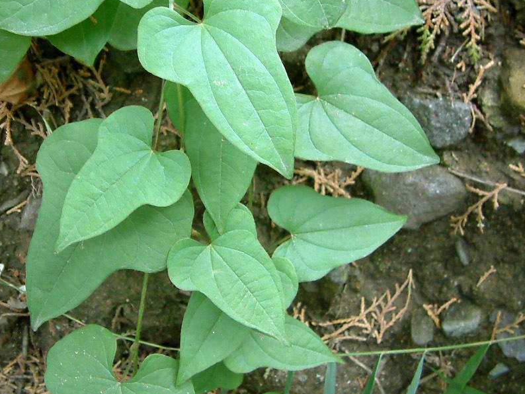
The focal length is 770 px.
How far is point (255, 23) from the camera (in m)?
0.265
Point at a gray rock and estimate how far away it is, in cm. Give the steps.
Location: (418, 193)
Opposite edges: (366, 186), (466, 198)
Span in pixels = sqrt((466 - 366)^2 + (198 - 186)^2) = 101 px
Real span ≈ 4.7 cm
Distance = focal length * real span / span in pixels = 770 * 4.7 / 101 = 35.8 cm
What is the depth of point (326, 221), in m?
0.325
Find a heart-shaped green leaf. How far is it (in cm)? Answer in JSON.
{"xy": [229, 63], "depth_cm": 26.3}
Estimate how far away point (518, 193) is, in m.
0.362
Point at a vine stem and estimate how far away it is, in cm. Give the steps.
Location: (138, 330)
Opposite edges: (133, 375), (147, 273)
Span in pixels = sqrt((147 - 133)^2 + (375 - 273)^2) = 103 px
Real span ≈ 4.3 cm
Distance = focal length * real span / span in pixels = 770 * 4.3 / 103 = 32.1 cm
